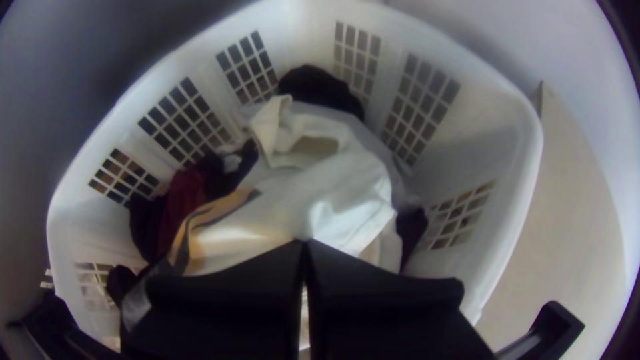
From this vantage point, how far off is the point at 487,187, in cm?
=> Maybe 17.2 centimetres.
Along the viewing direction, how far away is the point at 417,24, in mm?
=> Approximately 193 millimetres.
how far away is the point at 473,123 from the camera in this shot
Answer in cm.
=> 21.2 centimetres from the camera.
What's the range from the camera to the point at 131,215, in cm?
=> 30.3 centimetres or so.
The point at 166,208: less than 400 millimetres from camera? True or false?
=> true
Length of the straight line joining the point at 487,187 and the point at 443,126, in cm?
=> 11.7 centimetres
